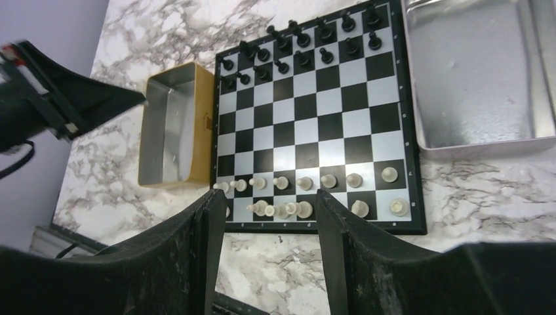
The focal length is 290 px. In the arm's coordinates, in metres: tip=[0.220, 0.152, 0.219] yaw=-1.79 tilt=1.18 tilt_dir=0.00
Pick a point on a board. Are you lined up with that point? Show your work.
Board: at (313, 123)
Going straight down, the gripper lands at: (361, 215)
Gap right in the picture ~ -0.045 m
Gap up in the picture ~ 0.114 m
Picture right, in the arm's axes = (cos(yaw), sin(yaw)) = (cos(-1.79), sin(-1.79)) = (-0.217, -0.976)
Picture up, in the arm's axes = (-sin(yaw), cos(yaw)) = (0.976, -0.217)
Move = gap right * picture right + gap up * picture up = -0.045 * (-0.217, -0.976) + 0.114 * (0.976, -0.217) = (0.121, 0.019) m
New position = tip + move = (0.220, 0.152) + (0.121, 0.019) = (0.341, 0.171) m
Distance to move = sqrt(0.121**2 + 0.019**2) = 0.122 m
Lined up (within 0.02 m)? 0.122 >= 0.02, so no
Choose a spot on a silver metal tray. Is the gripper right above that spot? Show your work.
Silver metal tray: at (481, 42)
Going straight down, the gripper lands at: (361, 215)
Gap right in the picture ~ 0.142 m
Gap up in the picture ~ 0.172 m
Picture right, in the arm's axes = (cos(yaw), sin(yaw)) = (cos(-1.79), sin(-1.79)) = (-0.217, -0.976)
Picture up, in the arm's axes = (-sin(yaw), cos(yaw)) = (0.976, -0.217)
Move = gap right * picture right + gap up * picture up = 0.142 * (-0.217, -0.976) + 0.172 * (0.976, -0.217) = (0.137, -0.176) m
New position = tip + move = (0.220, 0.152) + (0.137, -0.176) = (0.357, -0.024) m
Distance to move = sqrt(0.137**2 + (-0.176)**2) = 0.223 m
Lined up (within 0.02 m)? 0.223 >= 0.02, so no
